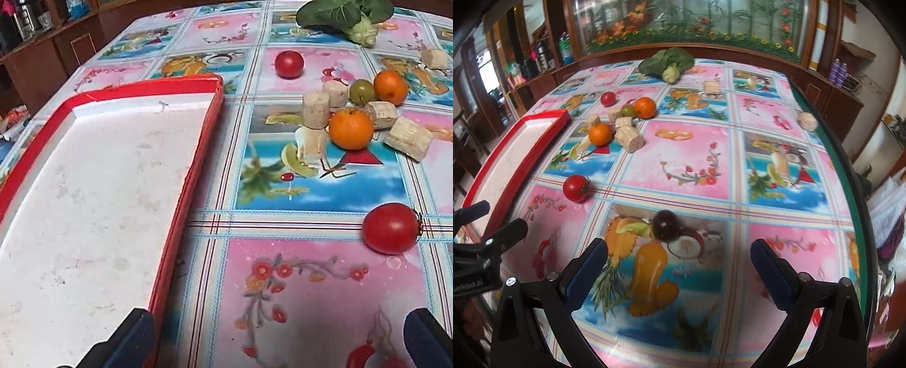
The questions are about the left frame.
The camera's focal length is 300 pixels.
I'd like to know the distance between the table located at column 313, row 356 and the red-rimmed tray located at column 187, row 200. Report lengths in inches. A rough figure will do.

4 inches.

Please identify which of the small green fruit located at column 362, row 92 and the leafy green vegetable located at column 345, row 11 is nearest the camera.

The small green fruit.

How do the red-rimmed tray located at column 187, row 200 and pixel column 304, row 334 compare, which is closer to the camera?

Pixel column 304, row 334.

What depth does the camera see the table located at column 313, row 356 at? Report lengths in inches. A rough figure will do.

5 inches.

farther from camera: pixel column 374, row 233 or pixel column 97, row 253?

Pixel column 97, row 253.

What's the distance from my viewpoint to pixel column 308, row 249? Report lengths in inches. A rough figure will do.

7 inches.

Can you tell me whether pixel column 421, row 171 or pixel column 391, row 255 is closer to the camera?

Pixel column 391, row 255.

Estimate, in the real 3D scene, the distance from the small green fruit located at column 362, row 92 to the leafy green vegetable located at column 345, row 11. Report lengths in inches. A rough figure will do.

7 inches.

